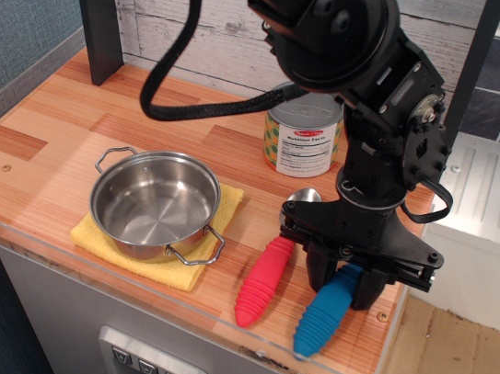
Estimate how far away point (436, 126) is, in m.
0.28
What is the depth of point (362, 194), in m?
0.32
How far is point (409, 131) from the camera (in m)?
0.27
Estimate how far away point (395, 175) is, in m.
0.30
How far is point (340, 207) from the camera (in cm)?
33.8
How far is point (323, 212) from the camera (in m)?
0.37
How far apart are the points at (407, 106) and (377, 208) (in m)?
0.07
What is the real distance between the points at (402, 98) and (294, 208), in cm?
13.9
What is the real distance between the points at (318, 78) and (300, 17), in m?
0.03
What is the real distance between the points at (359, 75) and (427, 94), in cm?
6.9
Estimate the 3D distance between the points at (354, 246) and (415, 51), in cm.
14.8
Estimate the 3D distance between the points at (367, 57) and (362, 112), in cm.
4.7
